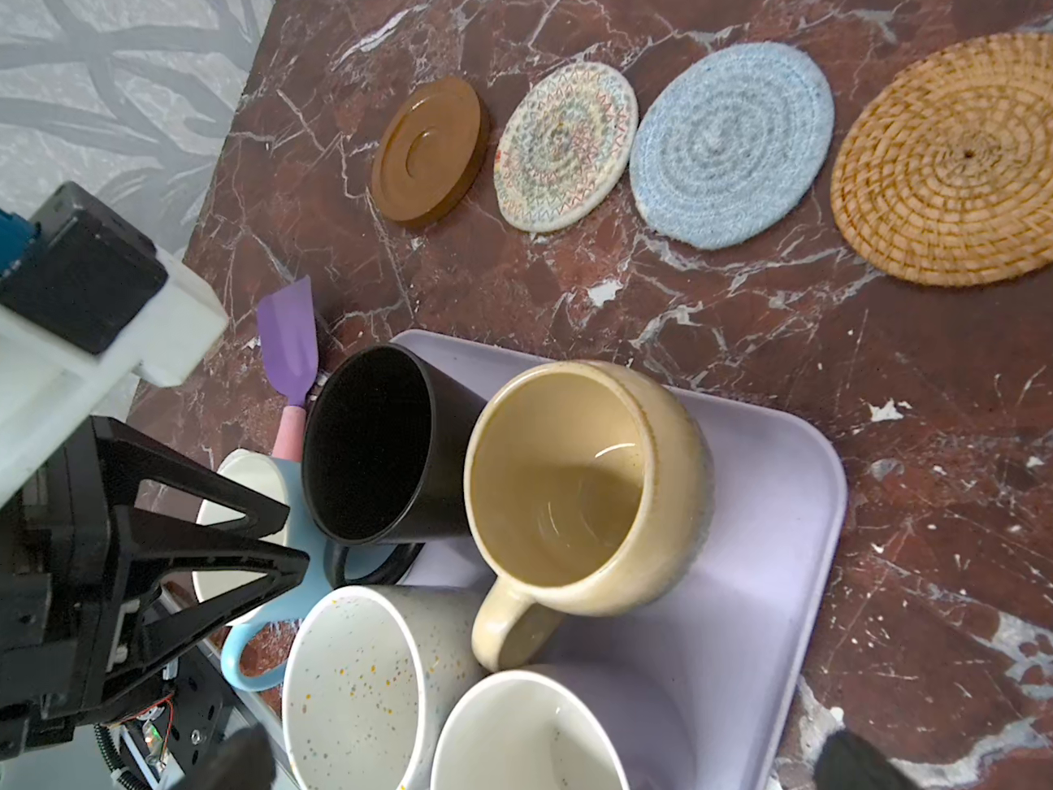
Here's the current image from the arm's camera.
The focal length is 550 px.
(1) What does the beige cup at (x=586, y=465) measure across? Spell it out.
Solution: ten centimetres
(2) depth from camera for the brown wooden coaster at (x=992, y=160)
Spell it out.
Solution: twenty-three centimetres
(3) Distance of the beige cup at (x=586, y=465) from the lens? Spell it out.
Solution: twenty-eight centimetres
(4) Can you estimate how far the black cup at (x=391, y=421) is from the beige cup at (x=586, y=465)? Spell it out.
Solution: eleven centimetres
